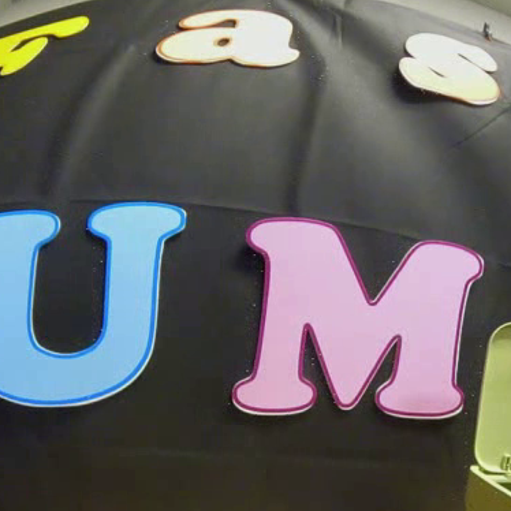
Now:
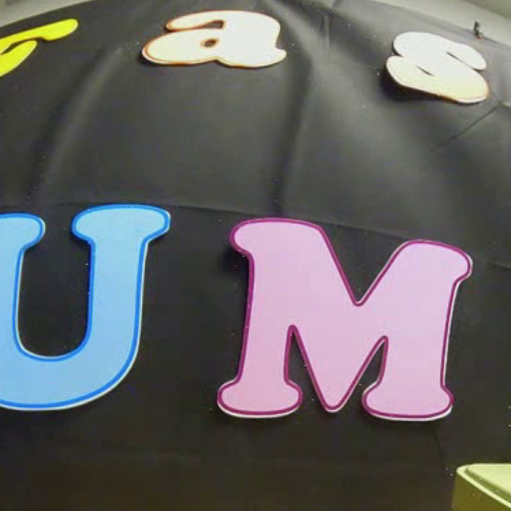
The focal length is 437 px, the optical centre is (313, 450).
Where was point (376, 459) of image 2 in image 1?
[388, 457]
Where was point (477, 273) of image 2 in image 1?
[488, 274]
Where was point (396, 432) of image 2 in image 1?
[409, 430]
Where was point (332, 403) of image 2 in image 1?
[346, 401]
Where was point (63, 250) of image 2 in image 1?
[78, 247]
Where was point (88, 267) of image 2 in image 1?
[103, 264]
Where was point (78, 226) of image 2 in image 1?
[94, 223]
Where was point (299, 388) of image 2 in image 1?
[314, 386]
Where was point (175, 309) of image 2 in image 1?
[191, 307]
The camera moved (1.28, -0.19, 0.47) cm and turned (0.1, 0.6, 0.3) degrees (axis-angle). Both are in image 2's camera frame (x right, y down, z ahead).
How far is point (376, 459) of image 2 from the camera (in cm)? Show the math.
Same point in image 1: (388, 457)
Lens distortion: small
Corrected for the turn = (388, 457) rotated by (-0.1, -0.6, -0.3) degrees = (383, 457)
Shift in x = 383 - 376 = 7 px, too small to triangulate
Depth by eye ≈ 63.8 cm
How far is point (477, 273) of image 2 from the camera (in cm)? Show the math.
Same point in image 1: (488, 274)
Lens distortion: too large to triangulate
Depth by eye ≈ 58.5 cm
